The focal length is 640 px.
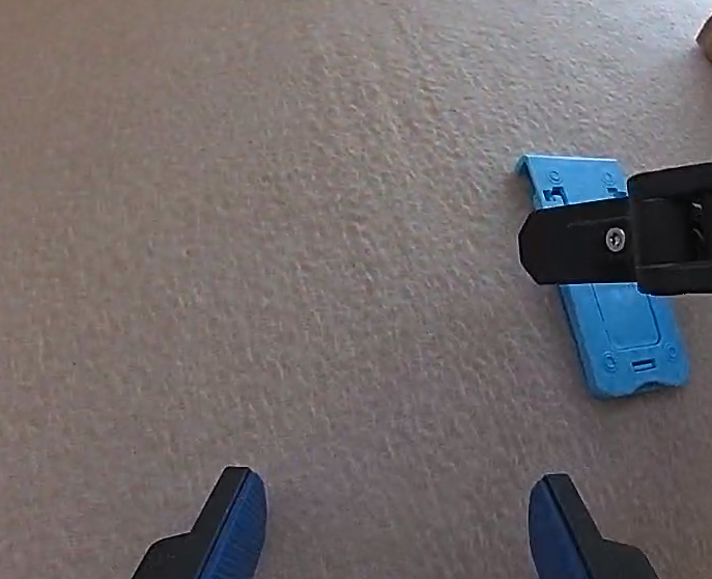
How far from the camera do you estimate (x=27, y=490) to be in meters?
0.119

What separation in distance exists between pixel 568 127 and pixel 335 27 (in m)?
0.087

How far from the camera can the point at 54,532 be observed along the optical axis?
11.7 cm

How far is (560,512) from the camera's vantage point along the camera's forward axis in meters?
0.099

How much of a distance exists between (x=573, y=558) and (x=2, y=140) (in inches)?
6.67

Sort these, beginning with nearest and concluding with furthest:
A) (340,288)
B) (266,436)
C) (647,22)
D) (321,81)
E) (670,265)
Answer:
(670,265)
(266,436)
(340,288)
(321,81)
(647,22)

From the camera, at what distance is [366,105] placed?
19.0 centimetres

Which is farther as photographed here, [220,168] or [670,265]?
[220,168]

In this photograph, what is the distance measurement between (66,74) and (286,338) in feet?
0.348

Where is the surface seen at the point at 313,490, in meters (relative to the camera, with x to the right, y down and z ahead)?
(-0.010, 0.044, 0.134)

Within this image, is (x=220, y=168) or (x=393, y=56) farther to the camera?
(x=393, y=56)

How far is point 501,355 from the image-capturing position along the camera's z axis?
16.1cm

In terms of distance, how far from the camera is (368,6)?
21.4cm

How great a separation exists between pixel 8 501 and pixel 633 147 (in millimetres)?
223

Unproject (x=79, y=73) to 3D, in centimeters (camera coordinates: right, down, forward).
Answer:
(-8.3, -6.5, 17.1)

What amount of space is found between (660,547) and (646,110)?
0.543 feet

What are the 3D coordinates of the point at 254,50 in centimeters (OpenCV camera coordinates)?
(-3.3, -7.5, 19.0)

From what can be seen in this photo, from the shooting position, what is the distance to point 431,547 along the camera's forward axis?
13.4 cm

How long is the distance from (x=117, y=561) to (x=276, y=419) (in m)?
0.048

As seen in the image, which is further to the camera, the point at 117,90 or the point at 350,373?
the point at 117,90

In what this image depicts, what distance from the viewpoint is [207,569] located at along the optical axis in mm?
94

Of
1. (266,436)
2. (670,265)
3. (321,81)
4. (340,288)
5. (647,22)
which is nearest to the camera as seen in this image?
(670,265)

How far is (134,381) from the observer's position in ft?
0.446
